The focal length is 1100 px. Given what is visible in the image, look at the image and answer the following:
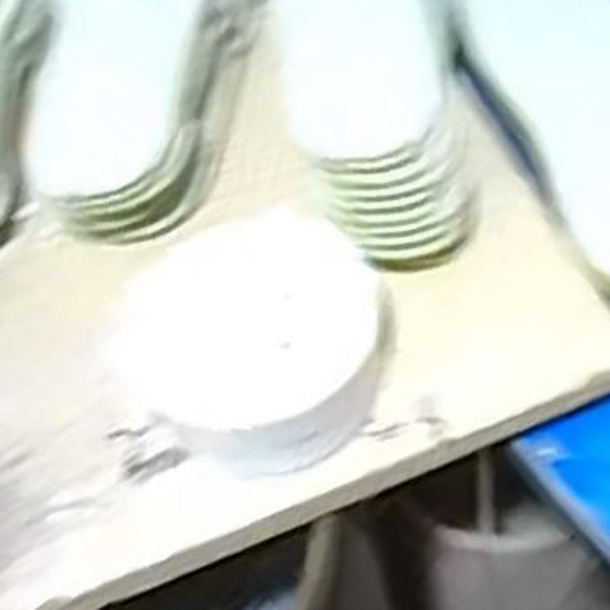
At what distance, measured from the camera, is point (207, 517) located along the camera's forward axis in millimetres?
473

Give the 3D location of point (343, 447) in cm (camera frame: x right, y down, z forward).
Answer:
(1.7, 6.1, 47.9)

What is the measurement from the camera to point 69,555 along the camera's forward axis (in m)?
0.475

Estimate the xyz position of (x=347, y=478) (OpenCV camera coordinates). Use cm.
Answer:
(1.9, 7.4, 47.4)

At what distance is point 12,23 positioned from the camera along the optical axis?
64.2cm

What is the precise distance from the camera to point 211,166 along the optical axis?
1.869 feet

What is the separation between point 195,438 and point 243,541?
0.052 metres

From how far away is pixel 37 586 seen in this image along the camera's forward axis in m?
0.469

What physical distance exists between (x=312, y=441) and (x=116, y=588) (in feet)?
0.322

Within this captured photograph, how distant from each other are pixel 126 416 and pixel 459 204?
0.573 ft

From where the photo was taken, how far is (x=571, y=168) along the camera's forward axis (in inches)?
28.49

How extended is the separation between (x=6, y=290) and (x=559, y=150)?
36.5 cm

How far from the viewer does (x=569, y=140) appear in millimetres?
715

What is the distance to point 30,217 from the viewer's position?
585mm

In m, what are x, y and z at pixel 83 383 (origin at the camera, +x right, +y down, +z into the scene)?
(-0.097, 0.035, 0.513)

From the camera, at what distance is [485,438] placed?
0.475 metres
